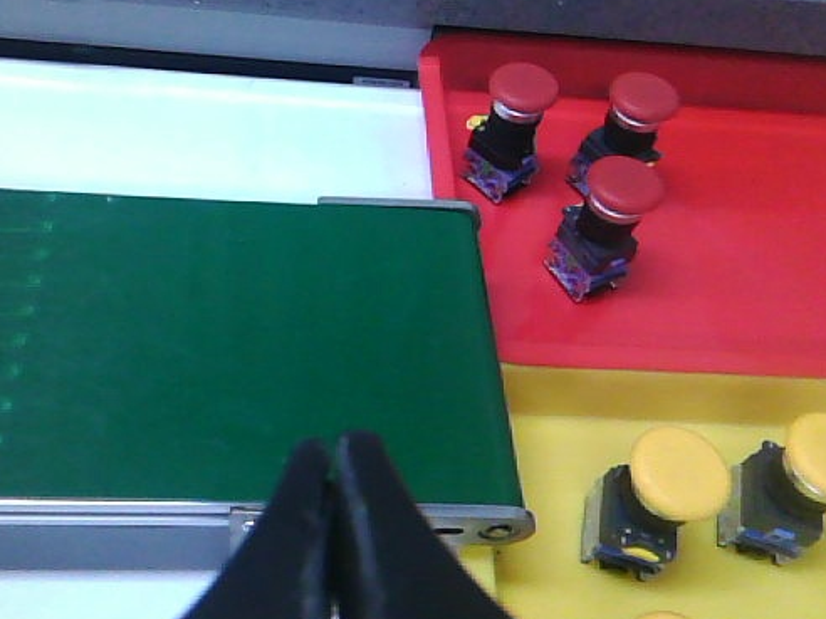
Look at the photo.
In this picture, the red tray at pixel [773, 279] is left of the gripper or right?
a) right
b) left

a)

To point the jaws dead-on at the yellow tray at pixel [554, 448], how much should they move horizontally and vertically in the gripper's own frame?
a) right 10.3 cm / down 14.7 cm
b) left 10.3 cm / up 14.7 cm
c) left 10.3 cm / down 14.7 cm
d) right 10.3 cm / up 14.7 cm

a)

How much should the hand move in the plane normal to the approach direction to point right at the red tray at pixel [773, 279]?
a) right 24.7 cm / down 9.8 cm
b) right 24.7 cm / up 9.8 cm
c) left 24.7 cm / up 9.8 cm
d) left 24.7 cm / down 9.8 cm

a)

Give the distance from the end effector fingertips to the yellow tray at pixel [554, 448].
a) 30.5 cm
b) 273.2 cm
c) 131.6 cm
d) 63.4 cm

a)

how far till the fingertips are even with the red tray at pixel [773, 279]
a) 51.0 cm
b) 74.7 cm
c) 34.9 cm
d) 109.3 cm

c)

